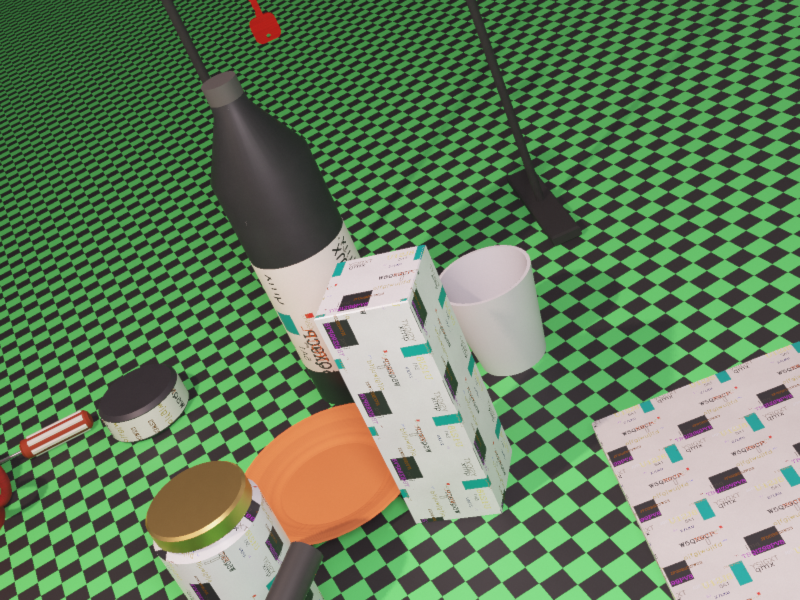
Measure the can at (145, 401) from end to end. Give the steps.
True size ≈ 8.3 cm
Opposite edges: (107, 427), (180, 379)
Size in pixels = sqrt((180 - 107)^2 + (427 - 379)^2) = 87 px
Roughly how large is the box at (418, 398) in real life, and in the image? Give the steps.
True size ≈ 21.3 cm
Opposite edges: (360, 259), (468, 516)
Size in pixels = sqrt((468 - 360)^2 + (516 - 259)^2) = 279 px
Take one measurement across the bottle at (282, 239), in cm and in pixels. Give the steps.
True size ≈ 8.5 cm
Opposite edges: (249, 257), (338, 210)
Size in pixels = sqrt((338 - 249)^2 + (257 - 210)^2) = 101 px
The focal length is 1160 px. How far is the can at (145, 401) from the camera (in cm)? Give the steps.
Depth = focal length * true size / size in pixels = 1160 * 8.3 / 87 = 110.7 cm
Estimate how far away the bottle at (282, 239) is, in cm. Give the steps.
Depth = focal length * true size / size in pixels = 1160 * 8.5 / 101 = 97.6 cm
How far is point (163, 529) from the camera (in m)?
0.763
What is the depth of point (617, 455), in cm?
85.1
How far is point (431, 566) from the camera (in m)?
0.848
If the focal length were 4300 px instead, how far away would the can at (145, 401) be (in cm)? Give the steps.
Depth = focal length * true size / size in pixels = 4300 * 8.3 / 87 = 410.2 cm
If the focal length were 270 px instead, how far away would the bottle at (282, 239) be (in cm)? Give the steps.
Depth = focal length * true size / size in pixels = 270 * 8.5 / 101 = 22.7 cm
